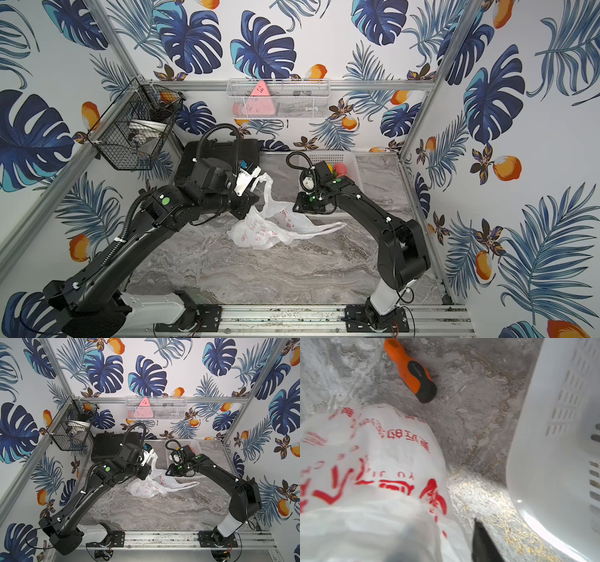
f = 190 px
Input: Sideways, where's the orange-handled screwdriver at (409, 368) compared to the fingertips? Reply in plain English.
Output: Roughly 47 millimeters to the left for the orange-handled screwdriver at (409, 368).
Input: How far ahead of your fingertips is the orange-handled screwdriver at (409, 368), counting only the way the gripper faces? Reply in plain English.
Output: About 183 millimeters.
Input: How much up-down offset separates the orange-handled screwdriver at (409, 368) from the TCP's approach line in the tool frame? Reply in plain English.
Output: Offset is 41 millimeters up.
